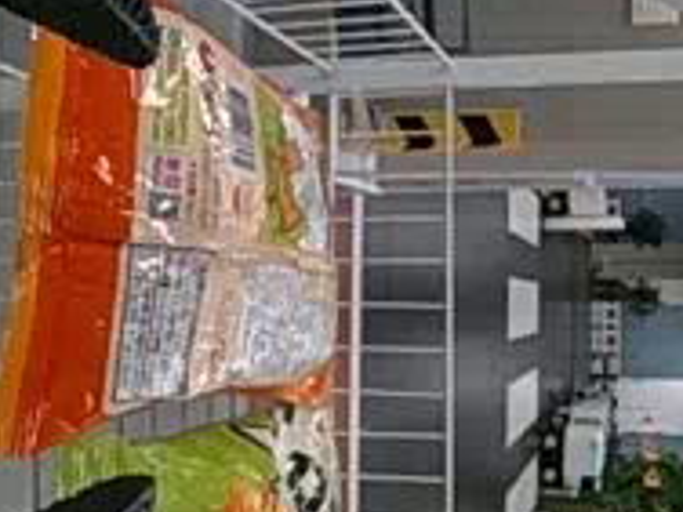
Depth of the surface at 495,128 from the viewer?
2.10 m

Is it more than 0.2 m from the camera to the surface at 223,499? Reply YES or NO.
YES

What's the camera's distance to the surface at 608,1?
2.00 m

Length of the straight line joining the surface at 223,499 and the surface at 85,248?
0.12 m

